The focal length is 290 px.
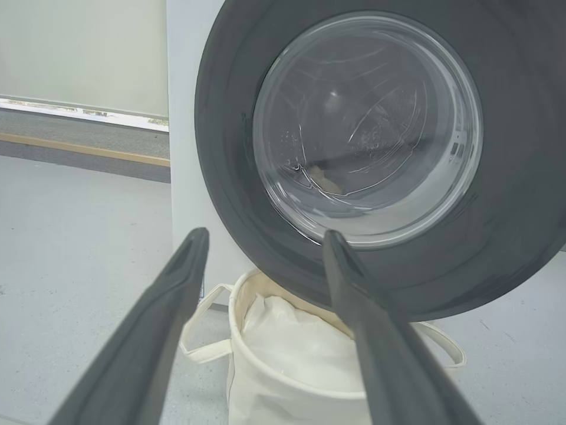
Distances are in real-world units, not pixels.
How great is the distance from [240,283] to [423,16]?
1.634 feet

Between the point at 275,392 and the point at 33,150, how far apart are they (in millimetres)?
1640

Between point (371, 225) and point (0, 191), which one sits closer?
point (371, 225)

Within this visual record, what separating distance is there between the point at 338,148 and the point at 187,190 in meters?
0.29

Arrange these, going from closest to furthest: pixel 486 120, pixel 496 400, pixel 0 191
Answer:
pixel 486 120, pixel 496 400, pixel 0 191

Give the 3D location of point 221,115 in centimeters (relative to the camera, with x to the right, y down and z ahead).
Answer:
(-9.6, -15.1, 44.9)

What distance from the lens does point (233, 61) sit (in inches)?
16.23

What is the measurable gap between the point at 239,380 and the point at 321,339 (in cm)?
21.1

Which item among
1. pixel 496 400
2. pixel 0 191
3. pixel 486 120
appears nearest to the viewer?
pixel 486 120

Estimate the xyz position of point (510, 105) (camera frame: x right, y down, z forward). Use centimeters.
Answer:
(30.7, -14.4, 39.0)

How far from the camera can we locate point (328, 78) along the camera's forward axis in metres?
0.46

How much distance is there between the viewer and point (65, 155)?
1.35 metres

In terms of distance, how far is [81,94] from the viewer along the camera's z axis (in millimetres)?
1586

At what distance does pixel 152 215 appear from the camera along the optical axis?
109.4cm

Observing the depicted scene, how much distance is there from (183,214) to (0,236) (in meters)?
0.75

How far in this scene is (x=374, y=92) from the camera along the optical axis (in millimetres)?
458

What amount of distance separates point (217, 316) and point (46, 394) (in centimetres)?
35.0

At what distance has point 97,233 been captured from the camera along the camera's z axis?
0.95m

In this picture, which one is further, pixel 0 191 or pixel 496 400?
pixel 0 191

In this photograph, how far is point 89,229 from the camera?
0.97 meters

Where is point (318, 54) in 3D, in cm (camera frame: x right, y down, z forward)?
(5.2, -24.0, 43.3)

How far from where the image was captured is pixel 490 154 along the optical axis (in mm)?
426

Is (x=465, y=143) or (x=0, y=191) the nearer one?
(x=465, y=143)
